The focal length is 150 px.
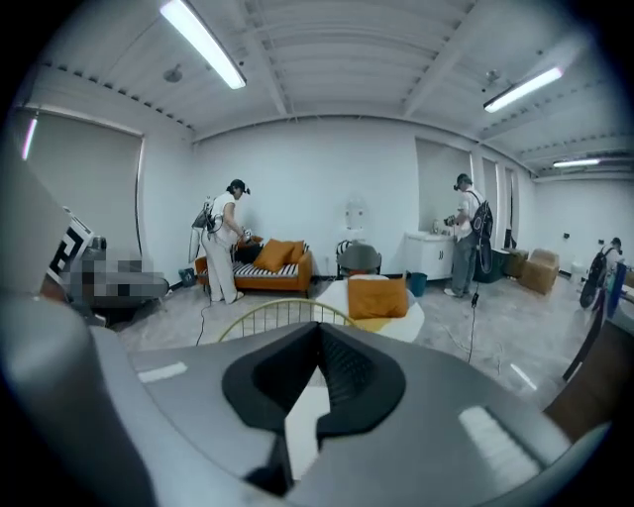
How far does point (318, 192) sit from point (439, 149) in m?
2.40

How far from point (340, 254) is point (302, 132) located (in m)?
2.05

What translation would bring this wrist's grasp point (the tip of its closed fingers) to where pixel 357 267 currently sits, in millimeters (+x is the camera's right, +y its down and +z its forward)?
(374, 131, 1367)

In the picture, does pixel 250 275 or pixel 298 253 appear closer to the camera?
pixel 250 275

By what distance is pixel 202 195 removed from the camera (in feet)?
7.46

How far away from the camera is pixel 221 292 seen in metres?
1.78

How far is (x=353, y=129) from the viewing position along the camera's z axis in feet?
6.51

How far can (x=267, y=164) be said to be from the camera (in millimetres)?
2154

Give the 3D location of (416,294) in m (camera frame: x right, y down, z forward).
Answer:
(1.318, 0.619, 1.809)

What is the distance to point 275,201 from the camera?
2.27 meters

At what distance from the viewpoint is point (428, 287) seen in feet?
6.56

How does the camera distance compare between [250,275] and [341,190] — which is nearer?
[250,275]

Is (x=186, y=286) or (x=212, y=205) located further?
(x=186, y=286)

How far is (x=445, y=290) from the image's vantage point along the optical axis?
1.79 metres

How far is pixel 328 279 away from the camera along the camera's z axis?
2475 mm

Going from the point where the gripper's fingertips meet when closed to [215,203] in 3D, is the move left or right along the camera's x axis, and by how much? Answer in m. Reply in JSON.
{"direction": "left", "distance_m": 1.261}

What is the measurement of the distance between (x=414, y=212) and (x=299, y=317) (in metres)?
2.32

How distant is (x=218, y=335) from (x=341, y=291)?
4.293 feet

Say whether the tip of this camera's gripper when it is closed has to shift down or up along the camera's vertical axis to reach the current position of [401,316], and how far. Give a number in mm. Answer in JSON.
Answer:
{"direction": "down", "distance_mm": 486}

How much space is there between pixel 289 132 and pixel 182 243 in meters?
2.96

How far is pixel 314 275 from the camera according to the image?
2.49 meters

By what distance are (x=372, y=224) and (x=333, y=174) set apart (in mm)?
984

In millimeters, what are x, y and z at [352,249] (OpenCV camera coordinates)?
(301, -5, 1408)

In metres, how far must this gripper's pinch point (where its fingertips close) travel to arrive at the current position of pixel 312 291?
2.10

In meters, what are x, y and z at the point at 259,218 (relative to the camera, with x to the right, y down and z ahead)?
(-1.009, -0.514, 2.329)
